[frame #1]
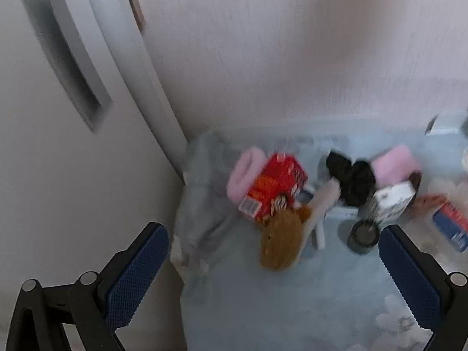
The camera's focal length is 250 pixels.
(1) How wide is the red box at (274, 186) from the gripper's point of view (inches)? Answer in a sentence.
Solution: It measures about 2.3 in.
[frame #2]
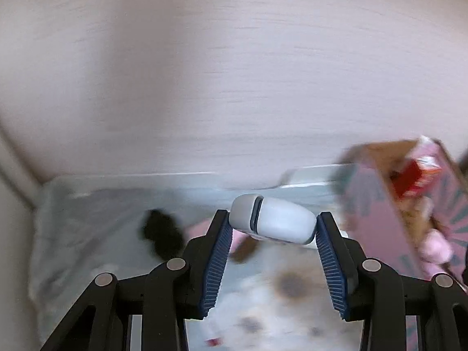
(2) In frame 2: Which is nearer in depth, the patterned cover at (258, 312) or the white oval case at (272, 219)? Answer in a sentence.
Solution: That would be the white oval case.
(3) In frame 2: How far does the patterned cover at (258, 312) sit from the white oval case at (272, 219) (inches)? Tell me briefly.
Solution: Estimated: 8.7 in.
